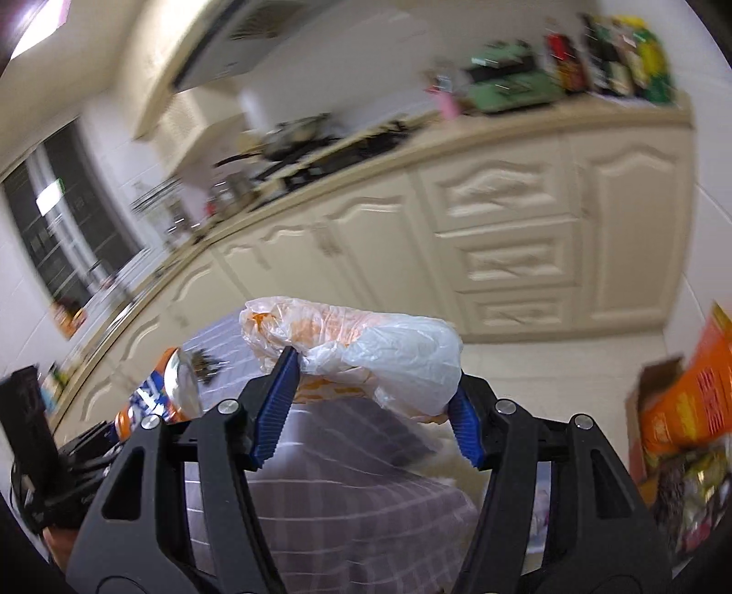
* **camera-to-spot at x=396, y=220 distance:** 82.4 cm
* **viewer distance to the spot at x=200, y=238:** 160.5 cm
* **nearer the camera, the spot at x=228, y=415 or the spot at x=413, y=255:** The spot at x=228, y=415
